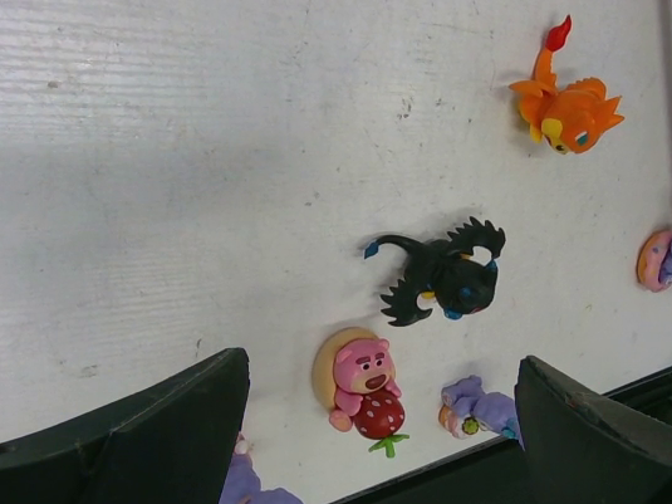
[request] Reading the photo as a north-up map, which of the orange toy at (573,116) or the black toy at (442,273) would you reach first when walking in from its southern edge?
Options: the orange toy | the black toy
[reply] the black toy
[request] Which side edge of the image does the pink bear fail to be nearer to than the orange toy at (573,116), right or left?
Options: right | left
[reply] right
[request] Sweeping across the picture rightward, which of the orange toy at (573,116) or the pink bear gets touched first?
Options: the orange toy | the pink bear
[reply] the pink bear
